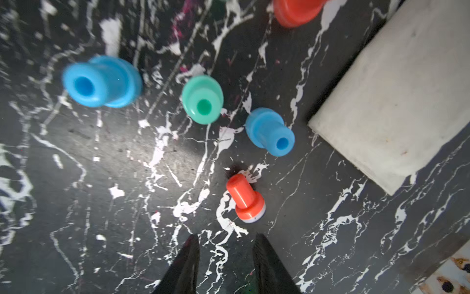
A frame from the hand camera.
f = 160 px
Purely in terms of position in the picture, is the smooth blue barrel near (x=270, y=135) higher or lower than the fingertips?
Higher.

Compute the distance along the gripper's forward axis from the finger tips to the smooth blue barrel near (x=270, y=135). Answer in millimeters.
Approx. 29 mm.

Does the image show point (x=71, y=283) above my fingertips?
No.

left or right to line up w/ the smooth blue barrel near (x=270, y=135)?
Right.

